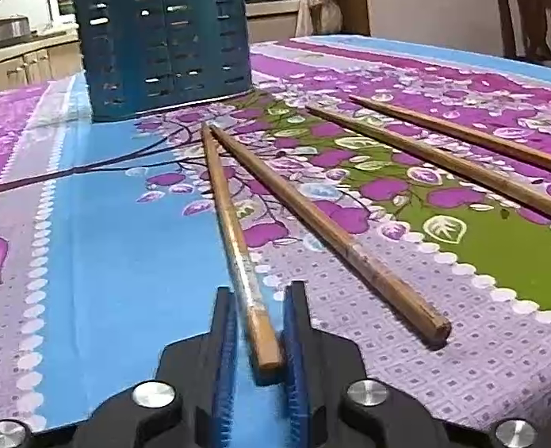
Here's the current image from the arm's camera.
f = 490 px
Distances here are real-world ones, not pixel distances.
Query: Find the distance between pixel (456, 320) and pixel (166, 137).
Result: A straight line from pixel (456, 320) to pixel (166, 137) would be 24.0 cm long.
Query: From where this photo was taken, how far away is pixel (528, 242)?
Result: Along the camera's viewing axis, pixel (528, 242) is 15.6 cm out.
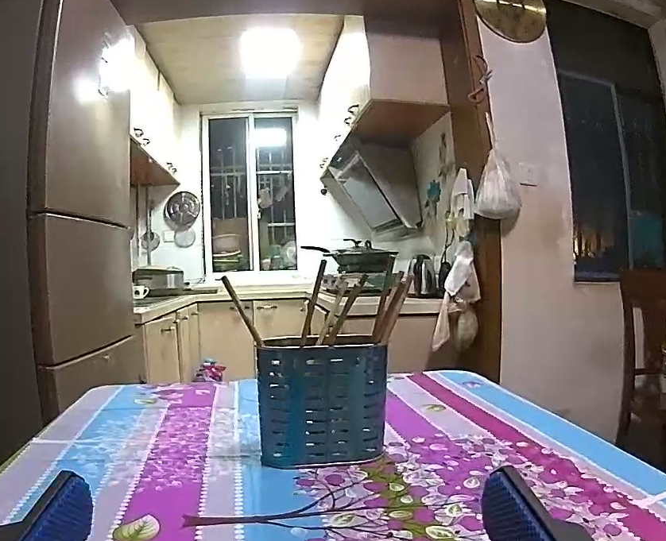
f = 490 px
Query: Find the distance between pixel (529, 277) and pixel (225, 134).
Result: A straight line from pixel (529, 277) to pixel (225, 134) would be 290.9 cm long.
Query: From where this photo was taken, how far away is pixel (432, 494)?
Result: Along the camera's viewing axis, pixel (432, 494) is 44.7 cm out.
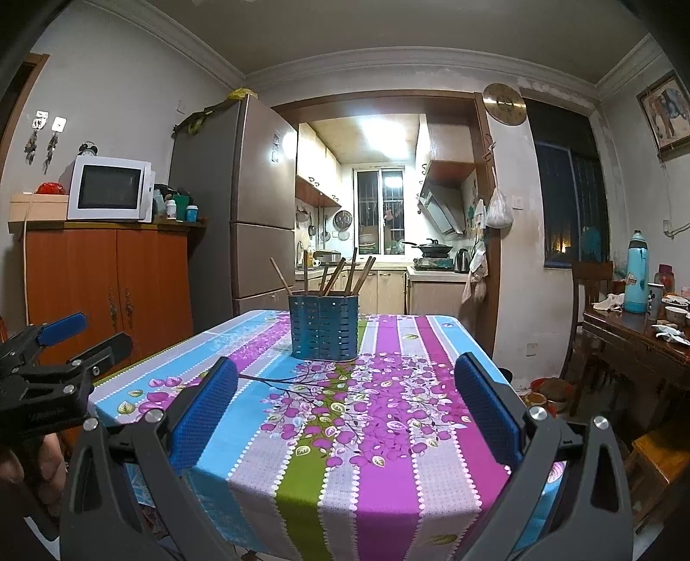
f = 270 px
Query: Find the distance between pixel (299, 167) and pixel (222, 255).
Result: A straight line from pixel (299, 167) to pixel (222, 255) would be 142.3 cm long.
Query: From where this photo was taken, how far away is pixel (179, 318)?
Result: Along the camera's viewing axis, pixel (179, 318) is 105.3 cm out.
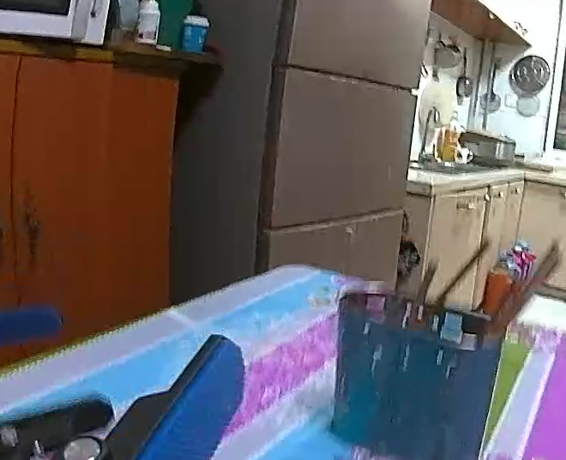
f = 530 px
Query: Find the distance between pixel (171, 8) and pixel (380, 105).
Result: A straight line from pixel (171, 8) to pixel (380, 105) would be 59.8 cm long.
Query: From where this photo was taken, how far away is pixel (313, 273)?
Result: Along the camera's viewing axis, pixel (313, 273) is 96.7 cm out.
